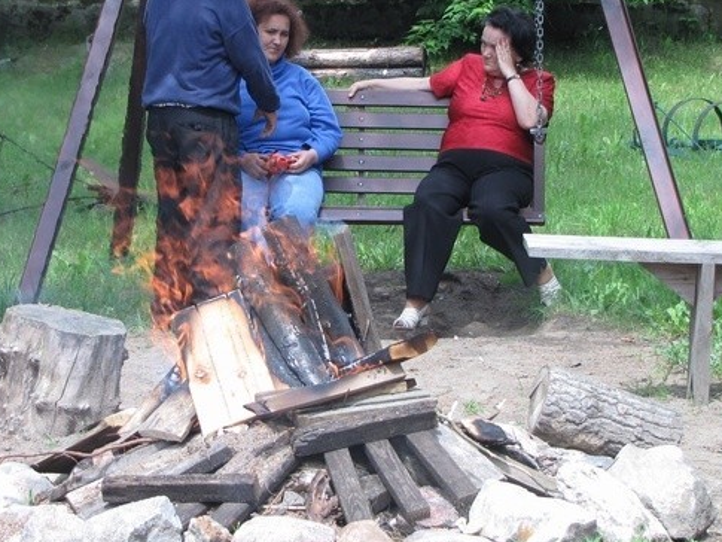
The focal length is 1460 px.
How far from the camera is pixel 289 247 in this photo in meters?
5.19

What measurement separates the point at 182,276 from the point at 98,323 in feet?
2.18

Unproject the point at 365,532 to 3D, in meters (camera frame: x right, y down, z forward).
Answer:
(0.01, 0.68, 3.82)

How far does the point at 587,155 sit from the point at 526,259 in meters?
3.86

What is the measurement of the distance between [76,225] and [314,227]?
297 centimetres

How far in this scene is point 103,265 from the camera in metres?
7.58

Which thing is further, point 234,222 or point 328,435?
point 234,222

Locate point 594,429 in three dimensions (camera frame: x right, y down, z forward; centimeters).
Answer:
(73, 50, 463)

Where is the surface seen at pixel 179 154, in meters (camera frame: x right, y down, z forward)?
(-0.73, -0.47, 5.84)

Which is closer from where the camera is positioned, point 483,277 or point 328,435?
point 328,435

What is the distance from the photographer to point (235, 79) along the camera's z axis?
5895 mm

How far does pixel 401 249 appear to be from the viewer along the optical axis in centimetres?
804

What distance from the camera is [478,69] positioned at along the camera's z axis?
22.4 ft

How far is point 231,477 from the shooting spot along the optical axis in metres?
4.05

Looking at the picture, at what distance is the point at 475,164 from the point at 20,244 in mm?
3030

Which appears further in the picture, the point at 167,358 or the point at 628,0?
the point at 628,0

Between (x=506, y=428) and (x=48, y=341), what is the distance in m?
1.66

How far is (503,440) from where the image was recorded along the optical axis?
4484 millimetres

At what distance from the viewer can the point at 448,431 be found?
14.6 ft

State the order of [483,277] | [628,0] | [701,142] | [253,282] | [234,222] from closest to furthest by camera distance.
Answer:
[253,282] < [234,222] < [483,277] < [701,142] < [628,0]

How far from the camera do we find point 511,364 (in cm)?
610

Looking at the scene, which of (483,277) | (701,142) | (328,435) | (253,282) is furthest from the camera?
(701,142)

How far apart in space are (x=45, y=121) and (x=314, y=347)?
8355mm
